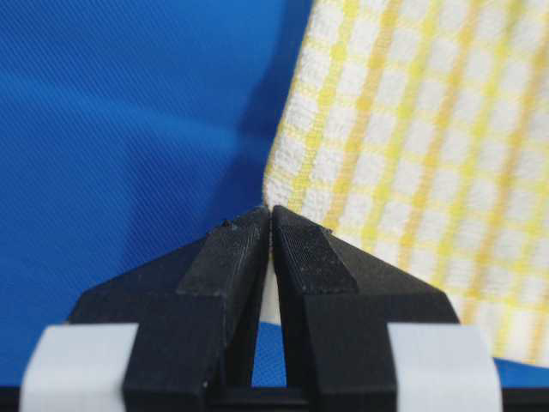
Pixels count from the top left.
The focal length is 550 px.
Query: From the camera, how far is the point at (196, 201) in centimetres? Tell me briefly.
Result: 18.2 cm from the camera.
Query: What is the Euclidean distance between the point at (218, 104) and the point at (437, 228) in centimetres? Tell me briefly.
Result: Around 8.4 cm, point to point.
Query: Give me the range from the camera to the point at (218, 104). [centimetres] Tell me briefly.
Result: I'd estimate 17.7 cm.
